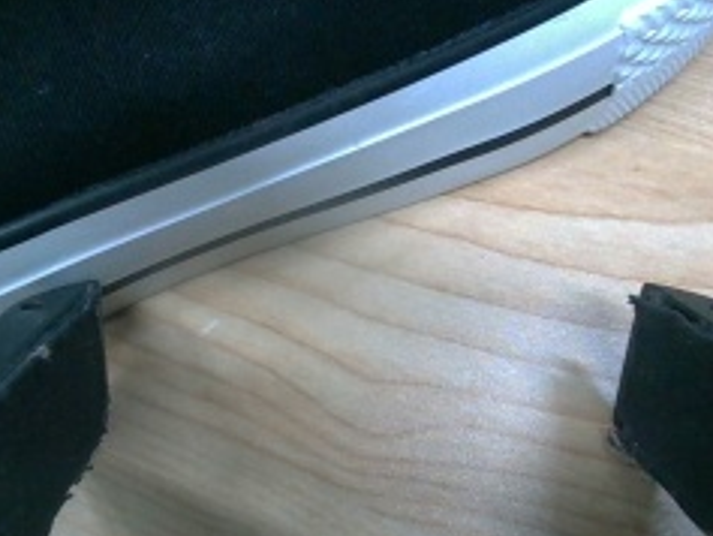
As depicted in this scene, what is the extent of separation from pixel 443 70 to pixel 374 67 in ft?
0.04

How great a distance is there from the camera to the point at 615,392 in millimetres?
106

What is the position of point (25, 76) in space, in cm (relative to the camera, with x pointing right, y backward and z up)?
(-3.7, -7.0, 2.1)

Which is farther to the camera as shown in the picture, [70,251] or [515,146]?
[515,146]

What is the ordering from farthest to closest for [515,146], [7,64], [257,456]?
[515,146] > [257,456] > [7,64]

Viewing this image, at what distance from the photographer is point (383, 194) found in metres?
0.11

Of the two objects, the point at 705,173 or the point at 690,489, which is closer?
the point at 690,489

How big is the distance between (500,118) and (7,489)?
3.43 inches

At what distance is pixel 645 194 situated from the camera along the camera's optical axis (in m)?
0.13

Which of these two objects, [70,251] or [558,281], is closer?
[70,251]

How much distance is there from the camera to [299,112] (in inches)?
3.54

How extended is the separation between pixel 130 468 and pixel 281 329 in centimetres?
3.2

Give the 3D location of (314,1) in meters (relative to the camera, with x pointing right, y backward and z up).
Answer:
(-0.006, -0.083, 0.034)

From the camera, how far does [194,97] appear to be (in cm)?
8.1

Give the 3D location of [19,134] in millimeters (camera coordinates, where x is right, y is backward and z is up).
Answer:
(-39, -72, 15)

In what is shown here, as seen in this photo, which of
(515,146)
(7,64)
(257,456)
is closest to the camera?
(7,64)

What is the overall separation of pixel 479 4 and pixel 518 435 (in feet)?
0.21

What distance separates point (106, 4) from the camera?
7.0cm

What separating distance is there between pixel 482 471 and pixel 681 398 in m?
0.03

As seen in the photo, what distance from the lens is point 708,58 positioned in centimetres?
14.5

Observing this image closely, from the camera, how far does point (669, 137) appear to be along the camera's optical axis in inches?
5.26

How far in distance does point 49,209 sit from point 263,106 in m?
0.03

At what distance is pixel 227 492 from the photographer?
0.306 ft
